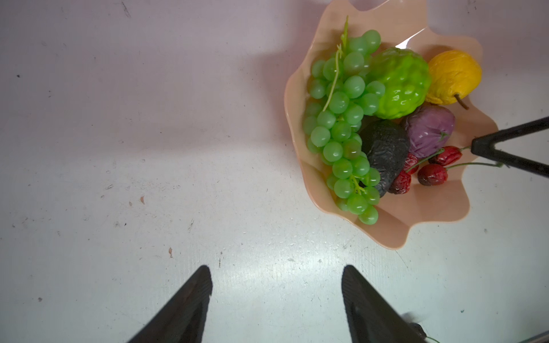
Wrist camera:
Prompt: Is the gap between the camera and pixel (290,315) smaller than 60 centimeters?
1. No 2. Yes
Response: 2.

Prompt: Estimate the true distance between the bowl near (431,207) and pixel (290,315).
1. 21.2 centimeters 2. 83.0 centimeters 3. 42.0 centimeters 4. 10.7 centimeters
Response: 1.

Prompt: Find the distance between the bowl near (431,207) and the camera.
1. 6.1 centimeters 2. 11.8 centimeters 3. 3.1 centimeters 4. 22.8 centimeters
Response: 4.

